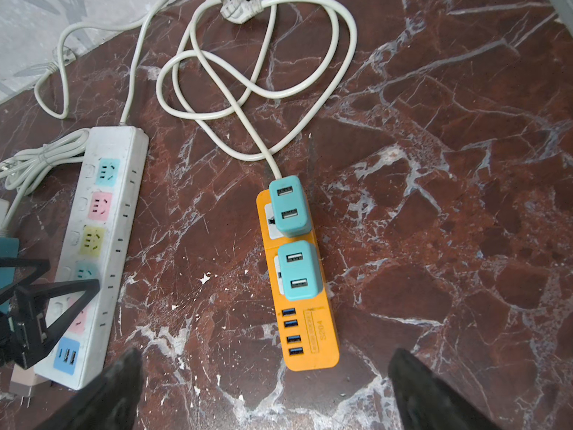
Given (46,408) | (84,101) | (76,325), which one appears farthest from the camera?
(84,101)

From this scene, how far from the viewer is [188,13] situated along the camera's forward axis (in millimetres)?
361

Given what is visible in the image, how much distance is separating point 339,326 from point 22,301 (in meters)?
0.29

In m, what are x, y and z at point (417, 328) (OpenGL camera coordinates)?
(0.116, -0.096, -0.236)

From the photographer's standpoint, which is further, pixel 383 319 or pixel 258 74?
pixel 258 74

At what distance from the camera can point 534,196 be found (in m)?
0.24

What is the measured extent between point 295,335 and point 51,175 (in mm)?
438

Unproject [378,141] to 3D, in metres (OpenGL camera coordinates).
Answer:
(0.095, 0.072, -0.273)

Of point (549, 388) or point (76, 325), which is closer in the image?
point (549, 388)

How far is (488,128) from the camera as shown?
255 mm

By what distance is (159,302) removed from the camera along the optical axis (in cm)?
28.8

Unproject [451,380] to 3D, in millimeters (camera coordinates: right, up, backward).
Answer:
(138, -131, -224)

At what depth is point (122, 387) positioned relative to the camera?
75mm

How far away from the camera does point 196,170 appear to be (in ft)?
1.02

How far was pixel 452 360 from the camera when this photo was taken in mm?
227

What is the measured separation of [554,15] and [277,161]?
28.7cm

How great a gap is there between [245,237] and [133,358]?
19.9 centimetres

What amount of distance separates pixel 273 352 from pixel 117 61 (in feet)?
1.51

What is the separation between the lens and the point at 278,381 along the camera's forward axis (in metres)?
0.25

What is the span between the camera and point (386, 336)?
0.24 meters

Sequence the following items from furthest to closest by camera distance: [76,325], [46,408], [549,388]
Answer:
[46,408] → [76,325] → [549,388]

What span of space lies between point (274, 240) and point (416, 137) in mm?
173
